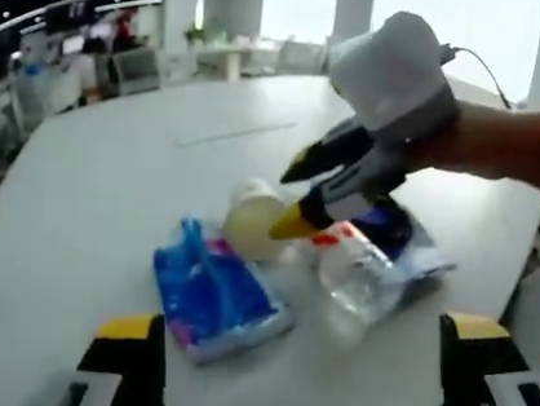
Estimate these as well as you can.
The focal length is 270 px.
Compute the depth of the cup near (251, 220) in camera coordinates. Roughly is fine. It's 0.26 m away.
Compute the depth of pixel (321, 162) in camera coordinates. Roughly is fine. It's 0.26 m away.
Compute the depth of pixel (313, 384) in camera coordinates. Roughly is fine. It's 0.18 m away.
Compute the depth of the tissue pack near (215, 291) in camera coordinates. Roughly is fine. It's 0.21 m away.
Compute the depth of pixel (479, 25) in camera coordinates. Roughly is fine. It's 1.39 m away.
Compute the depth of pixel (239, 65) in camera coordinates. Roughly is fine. It's 3.38 m away.
